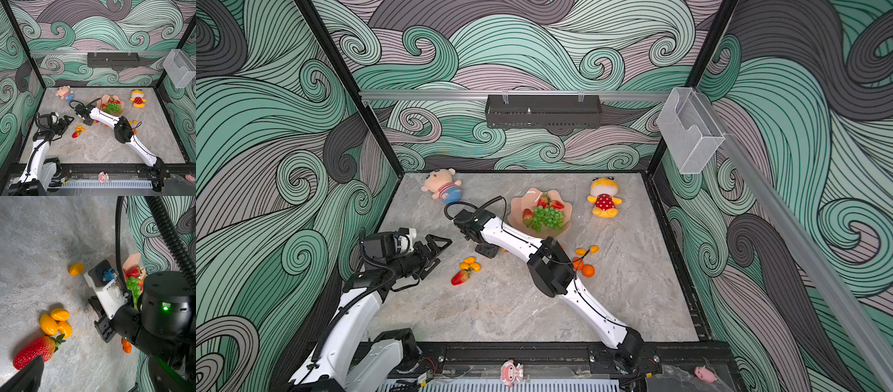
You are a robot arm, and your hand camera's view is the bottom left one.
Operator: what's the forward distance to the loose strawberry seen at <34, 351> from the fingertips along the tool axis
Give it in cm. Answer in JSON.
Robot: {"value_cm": 5.3}
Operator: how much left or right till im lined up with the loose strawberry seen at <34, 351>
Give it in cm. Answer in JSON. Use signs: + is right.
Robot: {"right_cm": -9.2}
